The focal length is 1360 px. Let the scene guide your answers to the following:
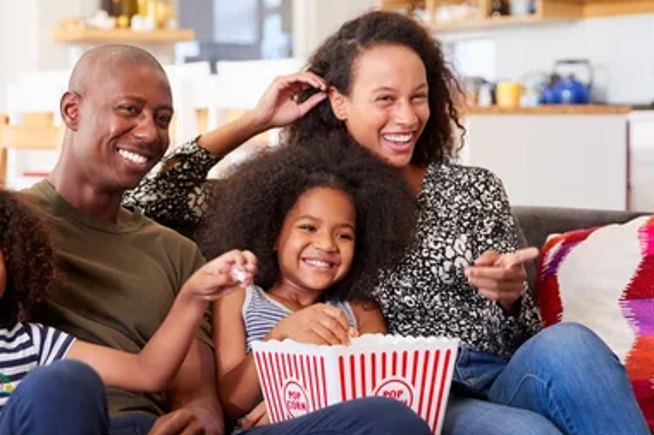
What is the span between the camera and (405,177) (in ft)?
7.80

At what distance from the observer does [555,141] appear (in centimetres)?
686

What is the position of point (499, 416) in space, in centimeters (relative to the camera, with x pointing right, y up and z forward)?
(26, -30, 202)

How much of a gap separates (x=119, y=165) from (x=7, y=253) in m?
0.27

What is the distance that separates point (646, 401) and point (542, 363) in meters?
0.45

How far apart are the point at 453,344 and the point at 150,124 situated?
0.64m

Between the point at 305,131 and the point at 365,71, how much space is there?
7.2 inches

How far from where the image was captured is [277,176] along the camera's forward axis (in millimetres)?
2272

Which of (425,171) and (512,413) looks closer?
(512,413)

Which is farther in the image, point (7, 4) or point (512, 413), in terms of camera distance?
point (7, 4)

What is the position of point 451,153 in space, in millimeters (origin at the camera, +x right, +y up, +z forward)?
(236, 120, 2584)

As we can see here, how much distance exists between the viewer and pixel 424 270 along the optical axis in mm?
2306

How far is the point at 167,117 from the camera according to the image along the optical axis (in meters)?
2.24

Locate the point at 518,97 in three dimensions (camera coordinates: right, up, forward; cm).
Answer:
(112, 71, 803)

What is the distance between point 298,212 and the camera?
2.21 metres

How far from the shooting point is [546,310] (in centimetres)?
262

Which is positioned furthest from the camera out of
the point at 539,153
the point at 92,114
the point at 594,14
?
the point at 594,14

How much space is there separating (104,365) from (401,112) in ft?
2.43

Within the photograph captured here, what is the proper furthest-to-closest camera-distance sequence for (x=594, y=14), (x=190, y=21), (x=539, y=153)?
1. (x=190, y=21)
2. (x=594, y=14)
3. (x=539, y=153)

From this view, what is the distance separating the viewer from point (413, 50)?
2.45 meters

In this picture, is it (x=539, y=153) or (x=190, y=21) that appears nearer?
(x=539, y=153)

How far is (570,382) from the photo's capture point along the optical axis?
2020 mm

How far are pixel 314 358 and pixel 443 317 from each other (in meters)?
0.51
